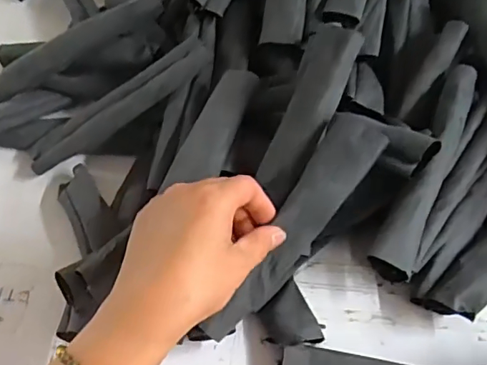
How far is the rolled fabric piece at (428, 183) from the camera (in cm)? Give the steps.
Edge pixels: (465, 65), (389, 264)
True size: about 15.4 cm
Apparent size = sqrt((465 - 389)^2 + (264 - 65)^2) = 213 px
Focal length: about 520 px
Depth = focal length * true size / apparent size = 520 * 15.4 / 213 = 37.6 cm
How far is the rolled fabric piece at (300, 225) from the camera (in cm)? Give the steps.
Edge pixels: (368, 121), (213, 339)
True size: about 19.0 cm
Apparent size = sqrt((368 - 213)^2 + (339 - 121)^2) = 267 px
Depth = focal length * true size / apparent size = 520 * 19.0 / 267 = 37.0 cm
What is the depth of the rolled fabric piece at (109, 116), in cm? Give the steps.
Edge pixels: (33, 171), (202, 45)
True size: about 18.8 cm
Apparent size = sqrt((202 - 33)^2 + (171 - 45)^2) = 211 px
Depth = focal length * true size / apparent size = 520 * 18.8 / 211 = 46.3 cm
